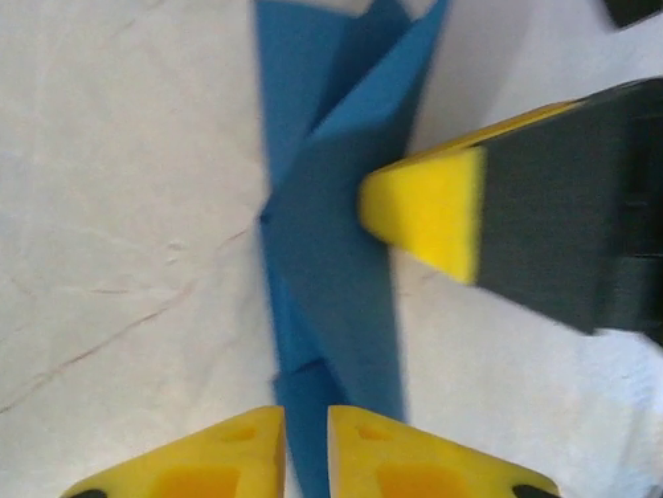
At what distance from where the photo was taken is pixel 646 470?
1.249 feet

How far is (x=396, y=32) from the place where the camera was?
0.161 metres

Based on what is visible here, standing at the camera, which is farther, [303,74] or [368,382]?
[368,382]

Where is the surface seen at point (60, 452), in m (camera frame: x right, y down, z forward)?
(-0.054, 0.040, 0.100)

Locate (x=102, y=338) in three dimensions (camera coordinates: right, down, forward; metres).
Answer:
(-0.047, 0.018, 0.105)

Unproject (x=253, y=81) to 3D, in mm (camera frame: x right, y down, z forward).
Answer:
(-19, -41, 126)

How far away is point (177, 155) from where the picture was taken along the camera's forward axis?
114mm

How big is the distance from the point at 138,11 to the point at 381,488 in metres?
0.100

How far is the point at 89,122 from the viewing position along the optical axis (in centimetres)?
10.0

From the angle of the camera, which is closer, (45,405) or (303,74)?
(45,405)

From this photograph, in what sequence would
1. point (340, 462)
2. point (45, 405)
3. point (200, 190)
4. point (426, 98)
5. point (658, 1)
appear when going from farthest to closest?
point (426, 98)
point (658, 1)
point (200, 190)
point (45, 405)
point (340, 462)

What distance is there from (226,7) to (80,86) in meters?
0.041

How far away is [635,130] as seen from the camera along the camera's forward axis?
0.124 meters

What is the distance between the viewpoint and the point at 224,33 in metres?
0.119

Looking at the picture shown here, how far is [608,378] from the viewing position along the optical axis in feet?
1.036

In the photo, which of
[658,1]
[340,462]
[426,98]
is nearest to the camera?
[340,462]

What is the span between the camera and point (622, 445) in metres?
0.342

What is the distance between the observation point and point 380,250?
0.533 feet

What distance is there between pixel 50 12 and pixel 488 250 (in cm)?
10.7

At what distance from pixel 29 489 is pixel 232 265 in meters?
0.061

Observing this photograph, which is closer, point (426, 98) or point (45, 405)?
point (45, 405)

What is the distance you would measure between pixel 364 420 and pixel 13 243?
0.070 m

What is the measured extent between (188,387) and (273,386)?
1.00 inches
